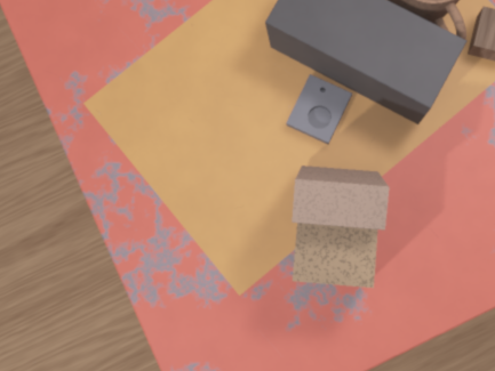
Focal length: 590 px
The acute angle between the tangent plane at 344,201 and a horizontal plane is 15°.
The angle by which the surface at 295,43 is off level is 89°.
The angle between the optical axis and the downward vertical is 10°.
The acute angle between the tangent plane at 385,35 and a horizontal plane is 0°.
